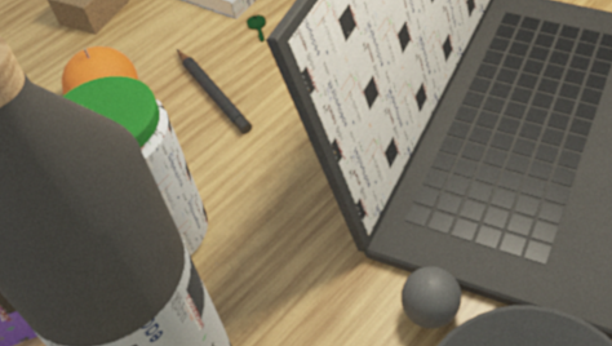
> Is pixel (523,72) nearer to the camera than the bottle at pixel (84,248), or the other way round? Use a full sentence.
Between the bottle at pixel (84,248) and pixel (523,72), the one closer to the camera is the bottle at pixel (84,248).
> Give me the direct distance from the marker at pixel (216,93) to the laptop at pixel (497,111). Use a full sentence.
The direct distance between the marker at pixel (216,93) and the laptop at pixel (497,111) works out to 10.0 in.
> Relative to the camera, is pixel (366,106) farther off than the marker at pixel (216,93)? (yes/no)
no
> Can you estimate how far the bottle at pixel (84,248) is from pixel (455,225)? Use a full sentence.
The distance from pixel (455,225) to the bottle at pixel (84,248) is 12.5 in.
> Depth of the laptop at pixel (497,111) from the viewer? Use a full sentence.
The camera is separated from the laptop at pixel (497,111) by 25.6 in.
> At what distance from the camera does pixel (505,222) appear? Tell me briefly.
Along the camera's viewing axis, pixel (505,222) is 22.8 in out.
